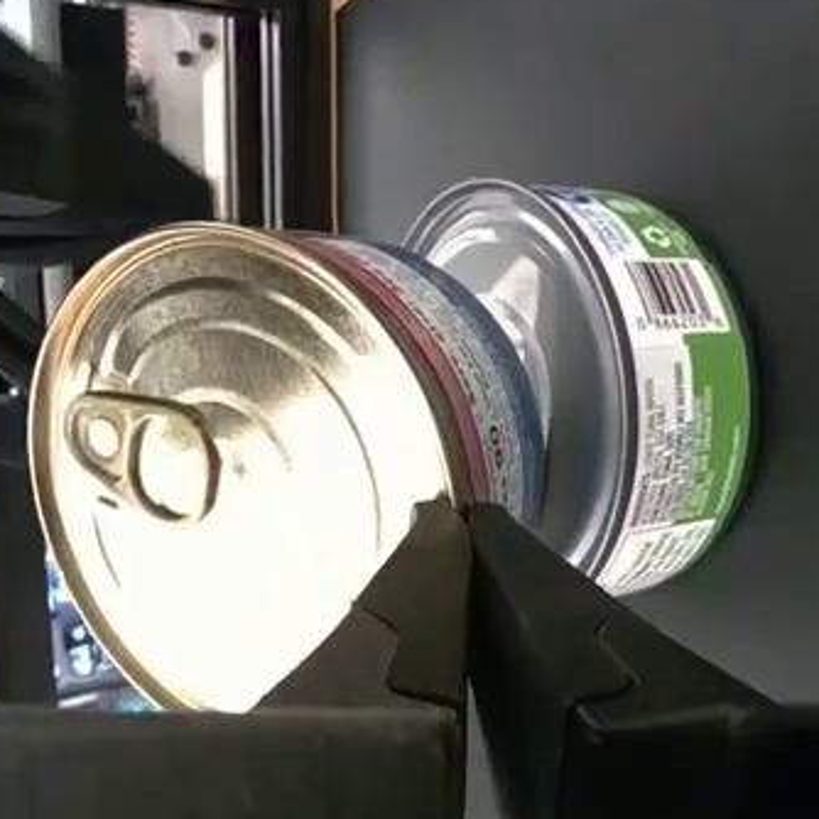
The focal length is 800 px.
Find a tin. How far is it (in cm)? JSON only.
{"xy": [597, 283], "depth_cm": 12.1}
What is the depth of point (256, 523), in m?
0.122
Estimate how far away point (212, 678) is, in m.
0.129
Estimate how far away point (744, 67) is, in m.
0.130
